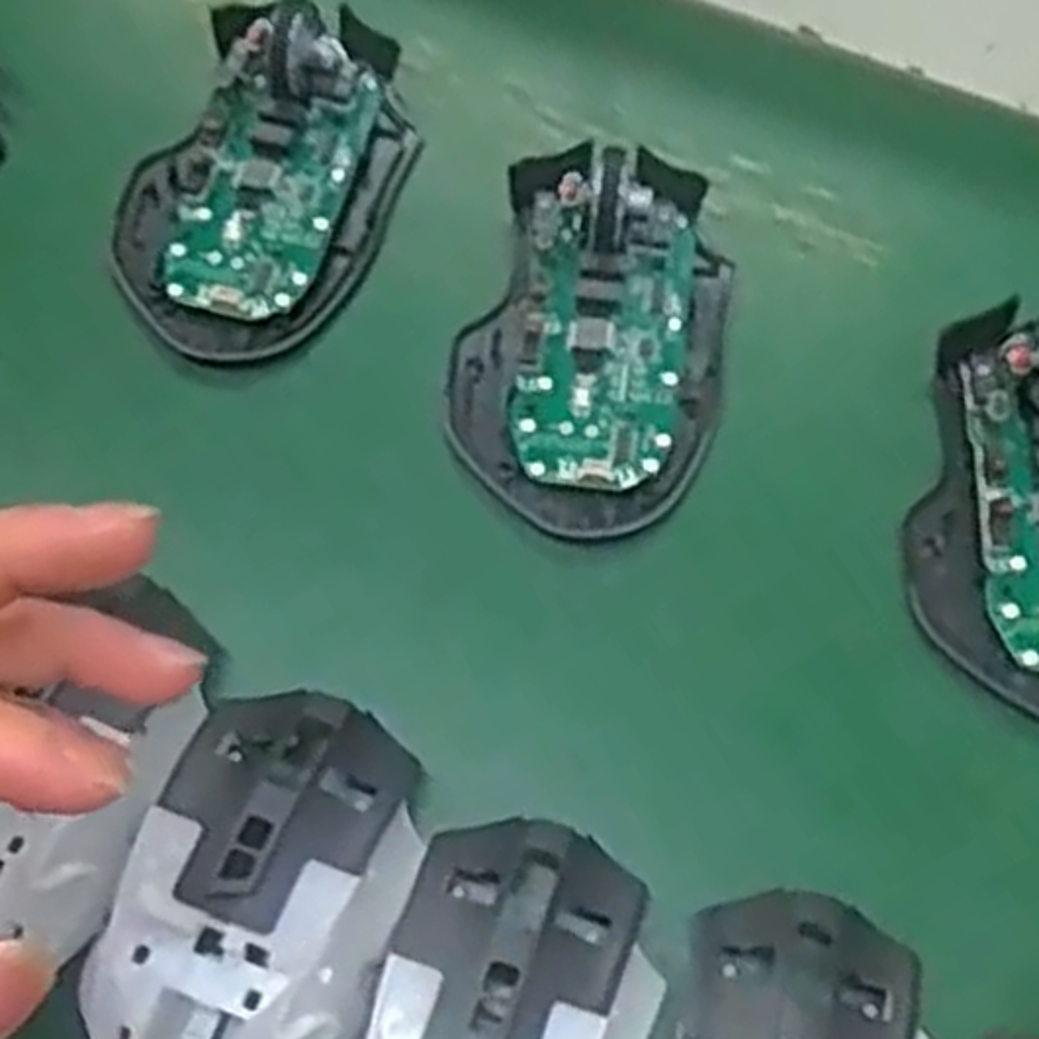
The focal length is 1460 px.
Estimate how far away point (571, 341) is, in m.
0.403
